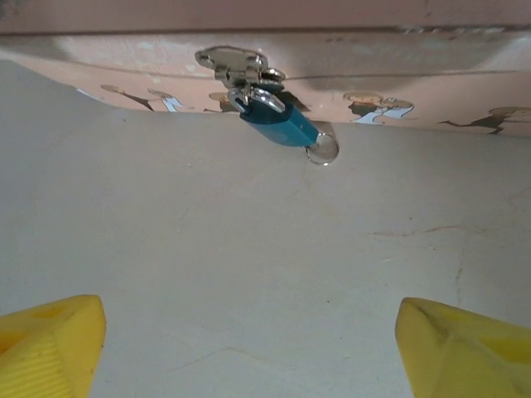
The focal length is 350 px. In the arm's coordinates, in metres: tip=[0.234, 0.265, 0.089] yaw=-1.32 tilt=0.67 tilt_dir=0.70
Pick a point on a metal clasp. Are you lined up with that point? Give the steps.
Metal clasp: pixel (234, 63)
Spot straight below the gripper: (302, 278)
Gap right in the picture: about -0.008 m
Gap up in the picture: about 0.074 m
Picture right, in the arm's axes = (cos(yaw), sin(yaw)) = (cos(-1.32), sin(-1.32)) = (0.248, -0.969)
Picture up, in the arm's axes = (-sin(yaw), cos(yaw)) = (0.969, 0.248)
Move = gap right * picture right + gap up * picture up = -0.008 * (0.248, -0.969) + 0.074 * (0.969, 0.248) = (0.070, 0.026) m
New position = tip + move = (0.234, 0.265) + (0.070, 0.026) = (0.304, 0.291) m
Distance to move = sqrt(0.070^2 + 0.026^2) = 0.075 m
Lined up (within 0.02 m)? 0.075 >= 0.02, so no
